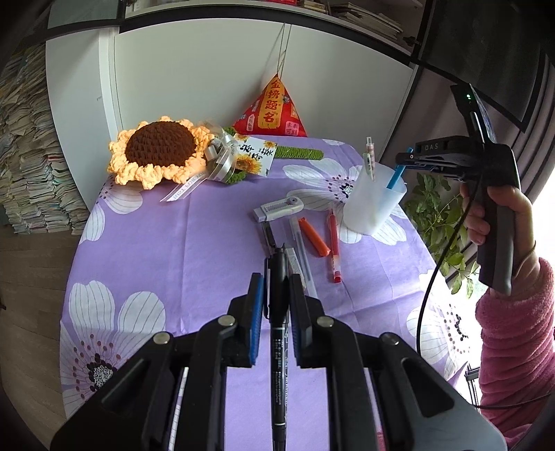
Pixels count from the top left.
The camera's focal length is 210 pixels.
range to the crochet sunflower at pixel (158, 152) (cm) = 28.3
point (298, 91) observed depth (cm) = 58.9
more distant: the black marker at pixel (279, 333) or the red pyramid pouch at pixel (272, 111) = red pyramid pouch
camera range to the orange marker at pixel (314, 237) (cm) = 29.1
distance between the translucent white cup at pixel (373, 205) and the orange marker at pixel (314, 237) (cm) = 9.7
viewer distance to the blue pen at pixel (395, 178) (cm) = 27.3
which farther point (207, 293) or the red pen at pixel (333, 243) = red pen at pixel (333, 243)
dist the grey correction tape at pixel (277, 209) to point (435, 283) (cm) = 29.4
